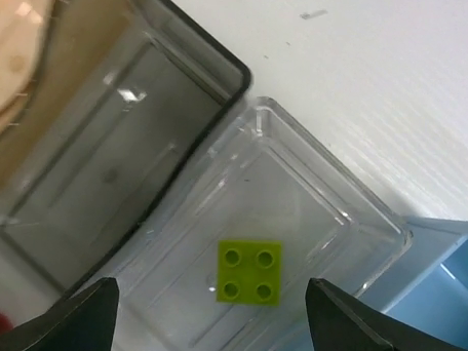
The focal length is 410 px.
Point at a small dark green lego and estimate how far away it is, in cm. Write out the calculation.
Position in the image: (248, 264)
Edges: (218, 271), (280, 273)
Apparent span = sqrt((280 - 218)**2 + (273 - 271)**2) = 62 px
Physical span ~ 3.0 cm
Distance = focal length * physical span / apparent span = 410 * 3.0 / 62 = 19.8 cm
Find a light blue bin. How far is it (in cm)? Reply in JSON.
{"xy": [461, 287], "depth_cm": 20.6}
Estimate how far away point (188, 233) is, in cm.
22.4
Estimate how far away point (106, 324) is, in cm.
13.2
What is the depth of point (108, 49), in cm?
21.7
